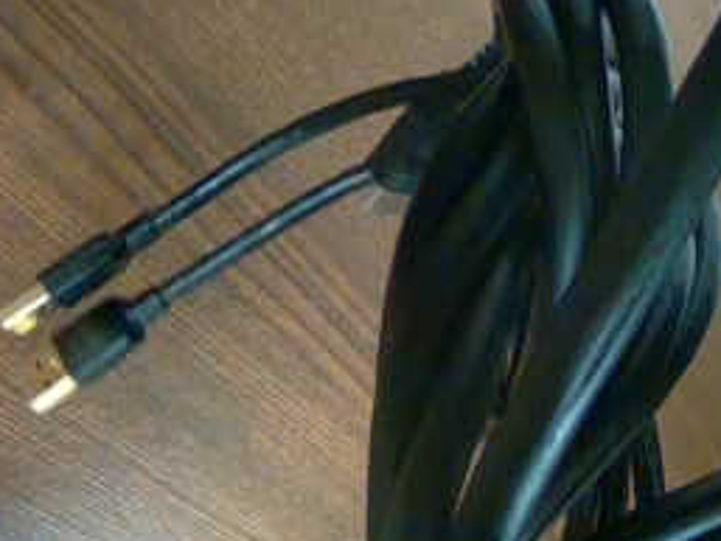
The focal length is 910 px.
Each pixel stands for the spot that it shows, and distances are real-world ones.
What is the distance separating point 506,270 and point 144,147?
0.745ft

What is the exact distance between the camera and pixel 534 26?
4.16 inches

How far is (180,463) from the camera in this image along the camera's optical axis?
0.334m

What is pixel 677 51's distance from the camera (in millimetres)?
517

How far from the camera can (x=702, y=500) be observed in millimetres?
106

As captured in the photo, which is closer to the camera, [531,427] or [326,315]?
[531,427]

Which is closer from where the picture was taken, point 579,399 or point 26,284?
point 579,399

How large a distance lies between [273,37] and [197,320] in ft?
0.344

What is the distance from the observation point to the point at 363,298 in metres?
0.380

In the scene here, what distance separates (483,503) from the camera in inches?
3.33

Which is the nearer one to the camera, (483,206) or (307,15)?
(483,206)

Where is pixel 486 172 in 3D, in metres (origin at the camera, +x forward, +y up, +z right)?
(0.103, 0.011, 0.015)

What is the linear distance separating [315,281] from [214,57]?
0.095m

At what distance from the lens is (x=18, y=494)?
29.6cm

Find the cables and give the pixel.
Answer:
(523, 332)

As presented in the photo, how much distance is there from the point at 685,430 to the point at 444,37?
1.133ft

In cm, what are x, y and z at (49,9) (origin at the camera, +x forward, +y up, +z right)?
(27.9, 7.7, -9.1)

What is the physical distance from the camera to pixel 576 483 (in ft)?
0.308
